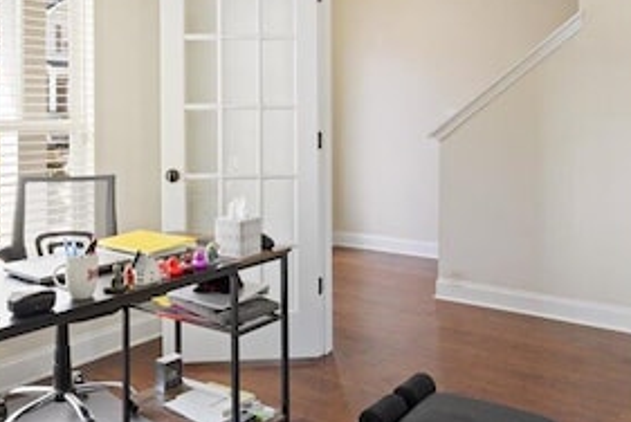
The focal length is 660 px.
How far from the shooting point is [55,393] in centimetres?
281

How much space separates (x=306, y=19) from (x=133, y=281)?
1912 mm

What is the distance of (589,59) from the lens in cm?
411

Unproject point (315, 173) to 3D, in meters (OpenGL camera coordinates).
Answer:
(0.00, 0.21, -3.53)

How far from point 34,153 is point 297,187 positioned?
1353 millimetres

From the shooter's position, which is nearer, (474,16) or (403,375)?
(403,375)

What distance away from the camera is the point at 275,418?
269 cm

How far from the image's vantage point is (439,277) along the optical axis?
494cm

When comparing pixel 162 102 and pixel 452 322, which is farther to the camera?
pixel 452 322

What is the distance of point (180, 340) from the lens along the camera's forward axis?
11.0 feet

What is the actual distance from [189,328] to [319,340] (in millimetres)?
701

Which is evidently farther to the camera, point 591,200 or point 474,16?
point 474,16

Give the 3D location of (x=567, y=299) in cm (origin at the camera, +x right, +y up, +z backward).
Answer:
(158, -54, -437)

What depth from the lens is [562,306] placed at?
4.38 metres

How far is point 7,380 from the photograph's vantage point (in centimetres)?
319

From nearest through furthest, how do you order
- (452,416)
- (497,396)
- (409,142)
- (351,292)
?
(452,416) → (497,396) → (351,292) → (409,142)

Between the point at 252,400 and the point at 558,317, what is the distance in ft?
7.94

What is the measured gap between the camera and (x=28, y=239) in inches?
130

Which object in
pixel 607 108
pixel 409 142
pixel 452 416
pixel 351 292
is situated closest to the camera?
pixel 452 416

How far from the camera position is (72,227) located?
135 inches

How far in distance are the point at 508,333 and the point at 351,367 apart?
1.12 metres

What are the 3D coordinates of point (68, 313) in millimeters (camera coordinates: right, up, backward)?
(-667, -268, -1818)

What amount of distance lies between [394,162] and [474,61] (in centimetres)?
118
